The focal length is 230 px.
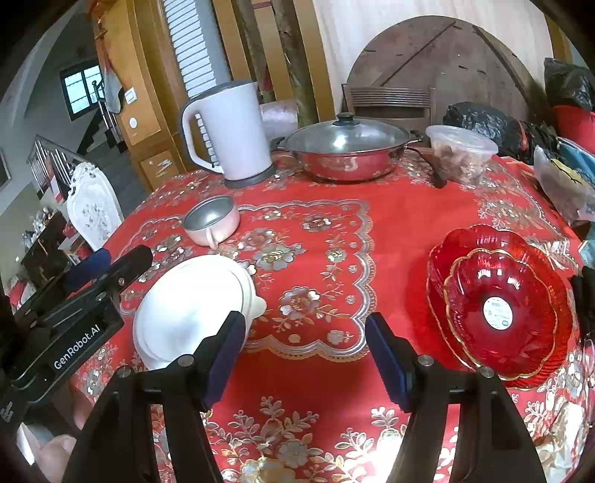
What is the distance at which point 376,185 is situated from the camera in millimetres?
409

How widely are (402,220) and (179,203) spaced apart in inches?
21.07

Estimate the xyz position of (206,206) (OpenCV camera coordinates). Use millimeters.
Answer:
(-184, -94, 403)

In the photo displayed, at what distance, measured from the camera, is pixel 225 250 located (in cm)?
35.4

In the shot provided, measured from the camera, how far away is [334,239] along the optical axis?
1.064ft

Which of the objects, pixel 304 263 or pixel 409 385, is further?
pixel 304 263

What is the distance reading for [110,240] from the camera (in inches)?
20.14

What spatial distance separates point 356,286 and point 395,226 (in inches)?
4.94

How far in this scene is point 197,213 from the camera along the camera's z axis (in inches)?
15.53

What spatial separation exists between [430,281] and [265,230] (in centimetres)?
26.2

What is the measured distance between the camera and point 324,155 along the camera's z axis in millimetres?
366

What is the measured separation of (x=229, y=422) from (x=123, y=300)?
1.009 feet

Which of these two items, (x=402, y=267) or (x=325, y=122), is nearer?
(x=402, y=267)

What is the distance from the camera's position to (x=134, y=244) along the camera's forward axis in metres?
0.447

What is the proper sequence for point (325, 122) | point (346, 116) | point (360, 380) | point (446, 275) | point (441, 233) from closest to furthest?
point (360, 380) → point (446, 275) → point (441, 233) → point (346, 116) → point (325, 122)

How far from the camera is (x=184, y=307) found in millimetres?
234

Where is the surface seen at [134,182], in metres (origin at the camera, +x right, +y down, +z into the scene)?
(-2.260, -0.982, 2.339)
